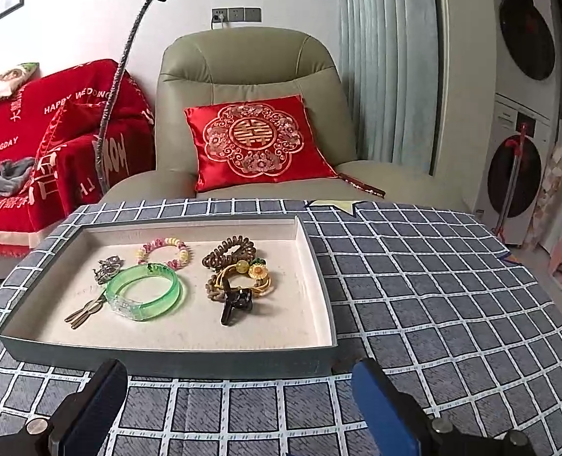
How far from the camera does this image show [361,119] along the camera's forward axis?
4.296ft

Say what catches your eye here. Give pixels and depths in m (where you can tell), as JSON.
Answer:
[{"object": "gold hairpin", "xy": [85, 312], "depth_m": 0.248}, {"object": "shallow grey tray", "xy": [166, 363], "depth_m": 0.189}, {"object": "silver brooch", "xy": [108, 268], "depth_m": 0.306}, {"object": "pastel bead bracelet", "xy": [166, 248]}, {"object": "green bangle", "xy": [145, 295]}]

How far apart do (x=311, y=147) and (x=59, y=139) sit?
2.873 feet

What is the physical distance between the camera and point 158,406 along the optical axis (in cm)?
17.7

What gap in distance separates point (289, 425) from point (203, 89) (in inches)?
45.79

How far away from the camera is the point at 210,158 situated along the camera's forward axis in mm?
888

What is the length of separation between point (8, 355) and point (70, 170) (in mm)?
729

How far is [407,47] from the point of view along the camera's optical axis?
86.5 centimetres

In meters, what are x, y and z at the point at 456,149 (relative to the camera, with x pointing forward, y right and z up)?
(0.996, 0.661, 0.316)

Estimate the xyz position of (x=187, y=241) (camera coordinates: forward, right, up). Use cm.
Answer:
(37.8, -11.8, -1.6)

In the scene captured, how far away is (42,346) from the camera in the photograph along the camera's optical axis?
0.174 meters

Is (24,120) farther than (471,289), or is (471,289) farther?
(24,120)

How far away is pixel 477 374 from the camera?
0.686ft

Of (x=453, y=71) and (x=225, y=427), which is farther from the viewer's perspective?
(x=453, y=71)

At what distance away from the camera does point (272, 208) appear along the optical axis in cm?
48.4

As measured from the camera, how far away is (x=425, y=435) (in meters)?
0.062

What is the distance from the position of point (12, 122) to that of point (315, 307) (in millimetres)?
1840

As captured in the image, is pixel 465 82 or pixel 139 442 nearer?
pixel 139 442
